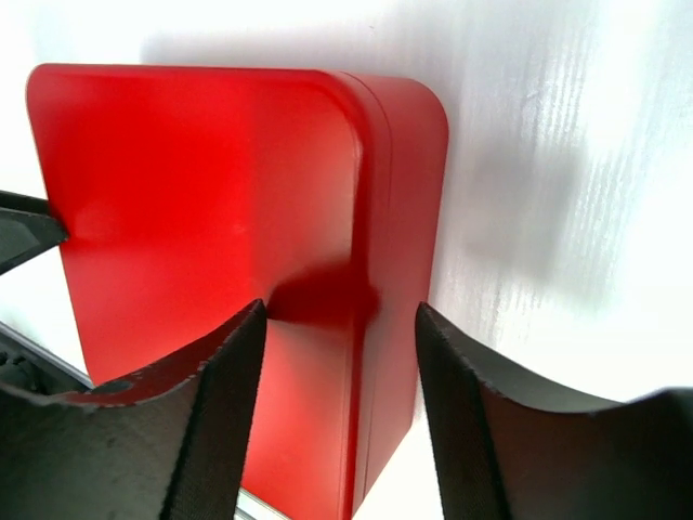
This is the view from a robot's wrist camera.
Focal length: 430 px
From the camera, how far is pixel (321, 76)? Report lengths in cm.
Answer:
11.4
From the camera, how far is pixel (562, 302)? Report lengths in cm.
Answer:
16.1
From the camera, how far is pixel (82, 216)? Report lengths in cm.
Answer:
19.8
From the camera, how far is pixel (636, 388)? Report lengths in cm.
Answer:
15.6
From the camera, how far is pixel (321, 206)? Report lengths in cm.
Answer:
12.4
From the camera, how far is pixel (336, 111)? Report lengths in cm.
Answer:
11.2
